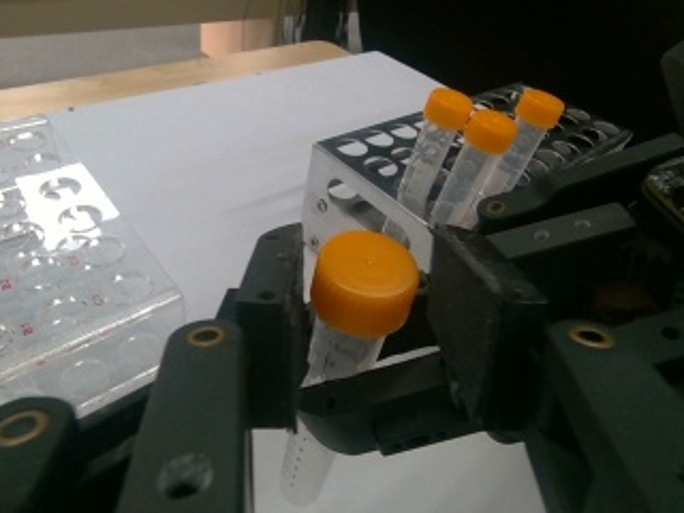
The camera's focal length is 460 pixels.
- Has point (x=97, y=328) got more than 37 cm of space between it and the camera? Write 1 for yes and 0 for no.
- 0
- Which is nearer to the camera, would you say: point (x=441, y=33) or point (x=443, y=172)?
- point (x=443, y=172)
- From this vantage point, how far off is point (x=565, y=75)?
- approximately 100.1 cm
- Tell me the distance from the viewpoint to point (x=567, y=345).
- approximately 6.8 cm
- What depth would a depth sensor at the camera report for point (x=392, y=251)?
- approximately 10.4 cm
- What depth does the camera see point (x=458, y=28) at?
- approximately 117.2 cm
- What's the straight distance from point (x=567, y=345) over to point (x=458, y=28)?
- approximately 127.6 cm
